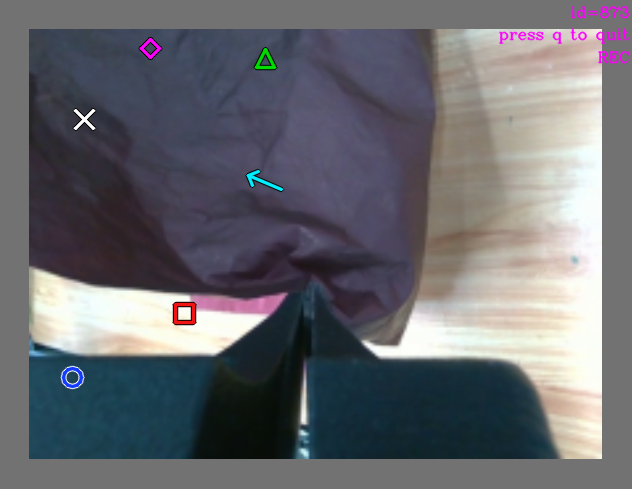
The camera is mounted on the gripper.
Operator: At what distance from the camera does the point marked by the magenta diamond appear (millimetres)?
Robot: 317
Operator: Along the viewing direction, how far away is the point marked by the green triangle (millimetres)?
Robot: 272
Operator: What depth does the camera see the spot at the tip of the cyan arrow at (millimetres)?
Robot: 300
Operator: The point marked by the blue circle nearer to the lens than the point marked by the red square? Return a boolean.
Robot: True
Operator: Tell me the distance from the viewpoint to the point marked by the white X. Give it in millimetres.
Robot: 333
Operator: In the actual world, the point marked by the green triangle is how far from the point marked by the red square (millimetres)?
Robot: 254
